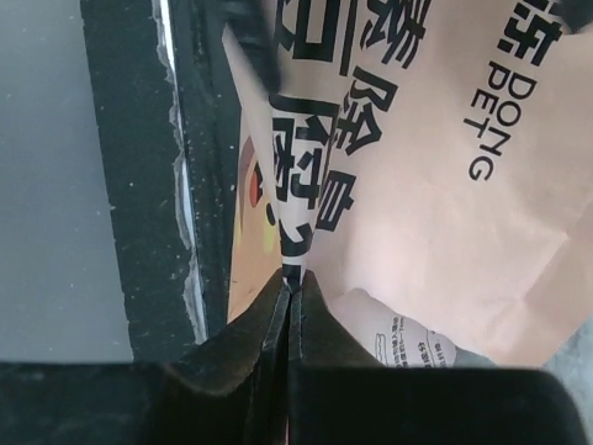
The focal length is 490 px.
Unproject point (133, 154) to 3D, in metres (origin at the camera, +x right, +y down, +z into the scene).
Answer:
(-0.101, -0.042, 0.304)

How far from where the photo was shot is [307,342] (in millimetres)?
88

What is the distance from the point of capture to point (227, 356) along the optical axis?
82mm

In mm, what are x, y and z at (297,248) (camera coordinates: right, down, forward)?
(0, 6, 120)

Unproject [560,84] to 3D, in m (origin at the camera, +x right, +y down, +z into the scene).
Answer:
(0.073, -0.038, 0.131)

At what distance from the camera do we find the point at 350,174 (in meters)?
0.141

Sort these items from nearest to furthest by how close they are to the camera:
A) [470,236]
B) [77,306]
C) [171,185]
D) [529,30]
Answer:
1. [529,30]
2. [470,236]
3. [171,185]
4. [77,306]

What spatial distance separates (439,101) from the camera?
0.466 feet

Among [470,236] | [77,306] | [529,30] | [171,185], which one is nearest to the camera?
[529,30]

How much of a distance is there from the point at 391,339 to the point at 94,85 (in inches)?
9.64

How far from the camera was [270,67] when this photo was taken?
118mm

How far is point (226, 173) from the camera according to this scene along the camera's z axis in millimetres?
299

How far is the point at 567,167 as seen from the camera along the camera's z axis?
13.6 cm

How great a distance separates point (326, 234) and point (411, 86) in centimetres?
5.0

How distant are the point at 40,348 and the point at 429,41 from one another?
0.322 m

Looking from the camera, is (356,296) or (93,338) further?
(93,338)

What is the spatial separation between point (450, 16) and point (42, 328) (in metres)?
0.320

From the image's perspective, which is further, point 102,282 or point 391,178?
point 102,282

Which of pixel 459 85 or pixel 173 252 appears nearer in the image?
pixel 459 85

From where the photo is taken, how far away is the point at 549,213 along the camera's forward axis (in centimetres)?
14.1

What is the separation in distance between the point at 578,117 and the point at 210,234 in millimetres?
221

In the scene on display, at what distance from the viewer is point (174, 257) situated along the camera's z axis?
0.308 m

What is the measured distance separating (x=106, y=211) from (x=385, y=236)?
0.220m
